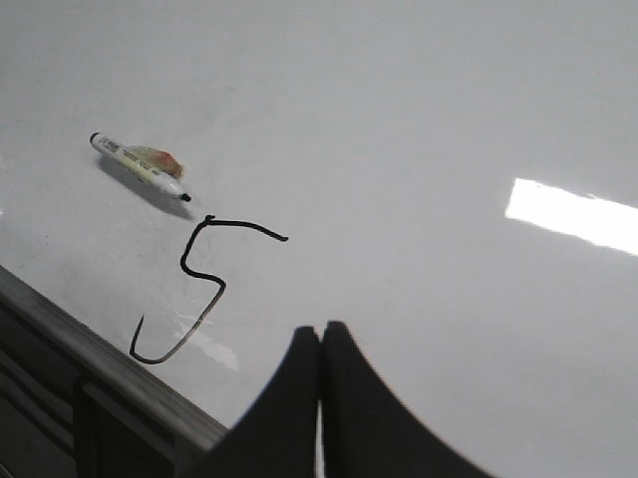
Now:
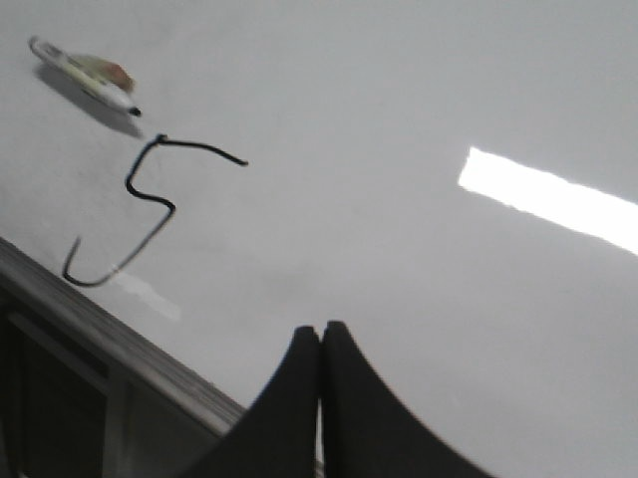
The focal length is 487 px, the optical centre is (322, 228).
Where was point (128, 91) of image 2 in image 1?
[177, 177]
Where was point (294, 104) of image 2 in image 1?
[328, 178]
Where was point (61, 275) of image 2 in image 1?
[129, 353]
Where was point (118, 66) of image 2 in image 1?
[167, 154]
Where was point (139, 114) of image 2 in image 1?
[189, 199]
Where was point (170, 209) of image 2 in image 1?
[221, 286]
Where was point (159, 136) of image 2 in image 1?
[208, 217]
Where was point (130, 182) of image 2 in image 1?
[184, 262]
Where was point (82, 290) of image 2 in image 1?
[148, 367]
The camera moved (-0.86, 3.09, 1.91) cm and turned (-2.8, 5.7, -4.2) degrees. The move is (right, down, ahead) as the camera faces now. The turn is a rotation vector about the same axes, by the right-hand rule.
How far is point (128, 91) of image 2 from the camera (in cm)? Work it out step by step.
Match in image 1: (177, 177)
Lens distortion: small
Without the rotation = (177, 177) rotated by (2.8, -5.7, 4.2) degrees = (127, 138)
Parallax in y = 138 - 91 = 47 px
Pixels from centre = 138 - 228 = -90 px
Depth = (focal length * move down - pixels from centre * move ahead) / parallax = (487 * 3.09 - (-90) * 1.91) / 47 = (1504.83 - (-171.9)) / 47 = 1676.73 / 47 = 35.7 cm
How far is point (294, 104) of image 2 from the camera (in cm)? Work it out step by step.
Match in image 1: (328, 178)
Lens distortion: small
Without the rotation = (328, 178) rotated by (2.8, -5.7, 4.2) degrees = (284, 152)
Parallax in y = 152 - 104 = 48 px
Pixels from centre = 152 - 228 = -76 px
Depth = (focal length * move down - pixels from centre * move ahead) / parallax = (487 * 3.09 - (-76) * 1.91) / 48 = (1504.83 - (-145.16)) / 48 = 1649.99 / 48 = 34.4 cm
